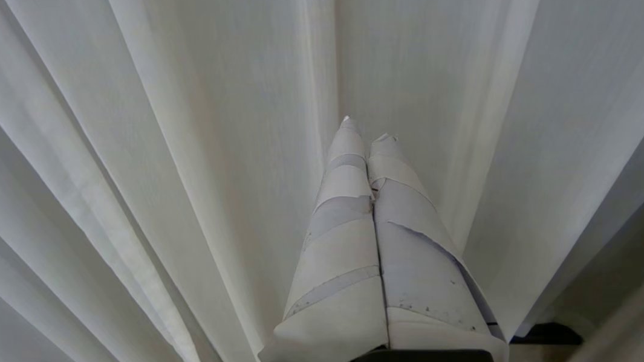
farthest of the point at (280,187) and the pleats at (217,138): The point at (280,187).
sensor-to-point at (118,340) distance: 78.1 centimetres.
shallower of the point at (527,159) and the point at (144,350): The point at (527,159).
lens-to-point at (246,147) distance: 49.6 centimetres.
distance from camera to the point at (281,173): 53.4 centimetres.
